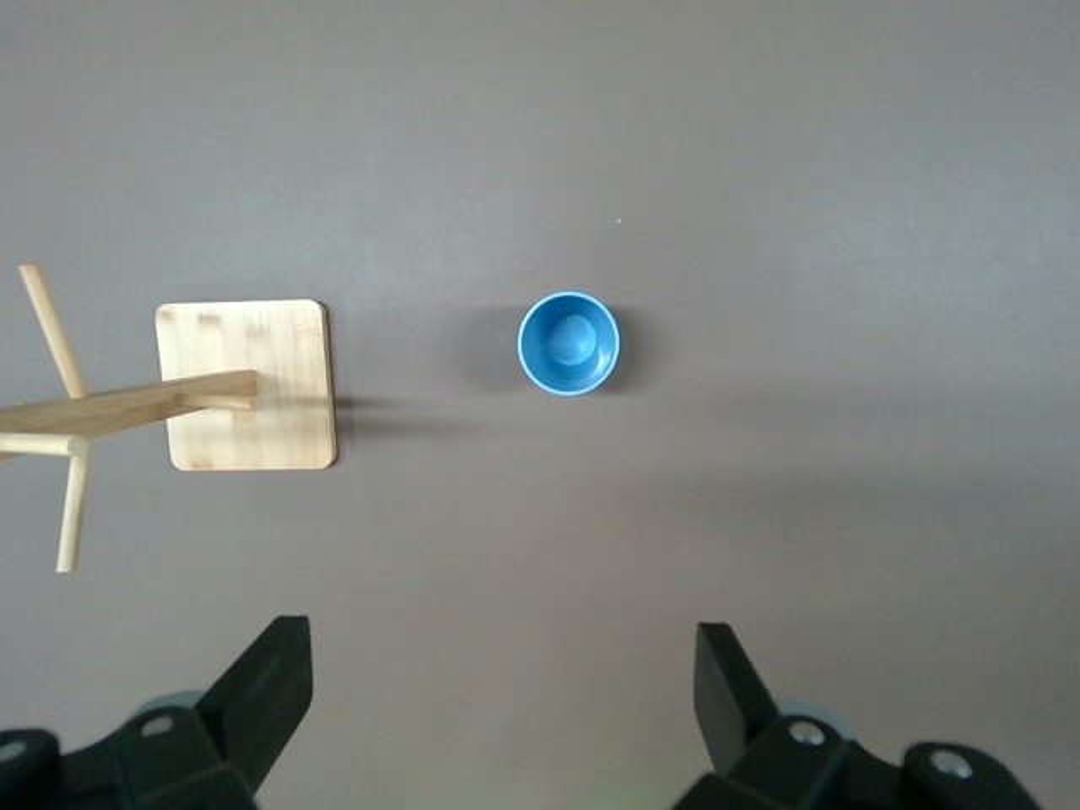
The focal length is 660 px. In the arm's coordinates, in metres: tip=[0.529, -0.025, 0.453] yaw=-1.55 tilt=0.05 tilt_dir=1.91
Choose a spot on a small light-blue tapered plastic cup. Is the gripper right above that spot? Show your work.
Small light-blue tapered plastic cup: at (567, 341)
Where the gripper would land: (556, 428)
Gap right in the image ≈ 0.012 m
Gap up in the image ≈ 0.081 m
Image right, in the arm's axes = (cos(yaw), sin(yaw)) = (cos(-1.55), sin(-1.55)) = (0.021, -1.000)
Image up, in the arm's axes = (-sin(yaw), cos(yaw)) = (1.000, 0.021)
Move = gap right · image right + gap up · image up = 0.012 · (0.021, -1.000) + 0.081 · (1.000, 0.021) = (0.081, -0.010) m
Goal = tip + move = (0.529, -0.025) + (0.081, -0.010) = (0.610, -0.035) m
Length of the move = √(0.081² + (-0.010)²) = 0.082 m
Lined up (within 0.02 m)? 0.082 ≥ 0.02, so no
